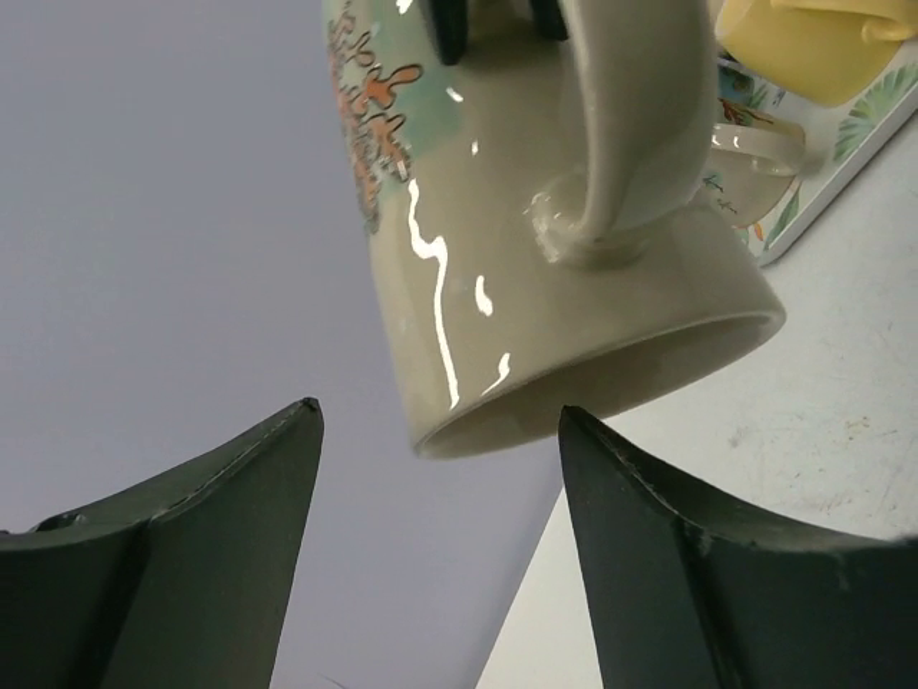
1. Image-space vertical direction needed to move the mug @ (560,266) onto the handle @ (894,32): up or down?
up
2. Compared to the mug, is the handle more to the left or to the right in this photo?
right
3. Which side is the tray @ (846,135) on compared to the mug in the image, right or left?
right
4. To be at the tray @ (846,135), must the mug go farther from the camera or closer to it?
farther
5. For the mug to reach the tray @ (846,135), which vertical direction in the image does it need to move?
up
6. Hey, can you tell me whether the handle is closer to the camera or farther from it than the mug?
farther
